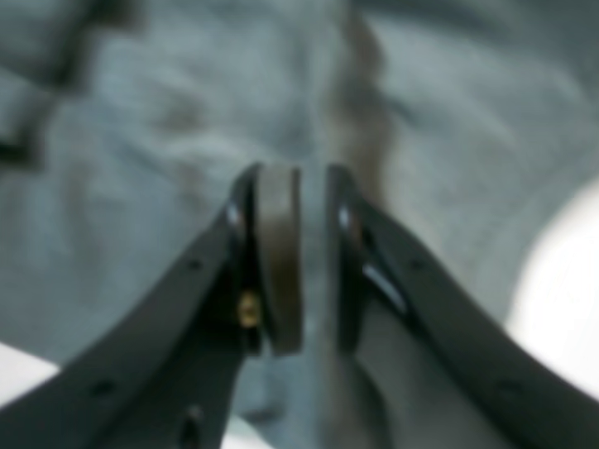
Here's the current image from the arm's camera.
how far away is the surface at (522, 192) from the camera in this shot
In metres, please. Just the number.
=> 0.157
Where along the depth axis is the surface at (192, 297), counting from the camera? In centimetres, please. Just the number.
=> 7.5
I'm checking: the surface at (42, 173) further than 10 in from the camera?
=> no
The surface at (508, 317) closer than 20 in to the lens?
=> yes
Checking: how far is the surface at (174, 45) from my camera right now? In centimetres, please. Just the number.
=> 17.0
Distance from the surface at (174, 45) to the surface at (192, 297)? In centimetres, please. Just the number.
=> 12.7
